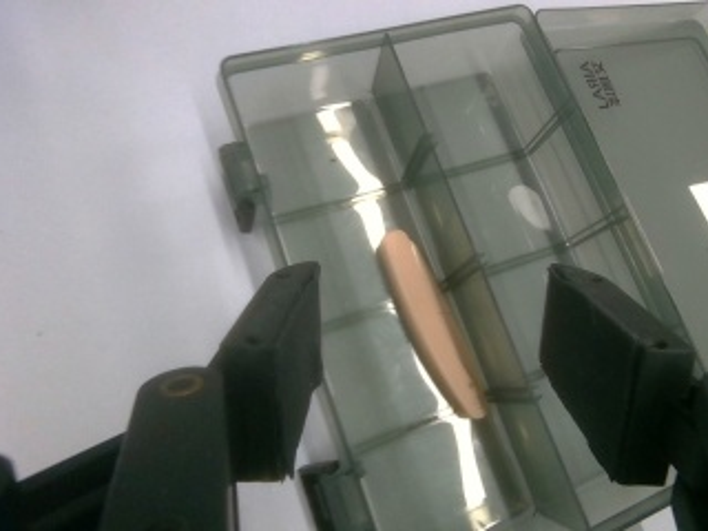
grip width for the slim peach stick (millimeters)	20
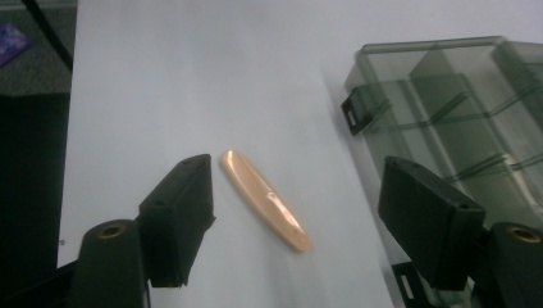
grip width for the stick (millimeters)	16
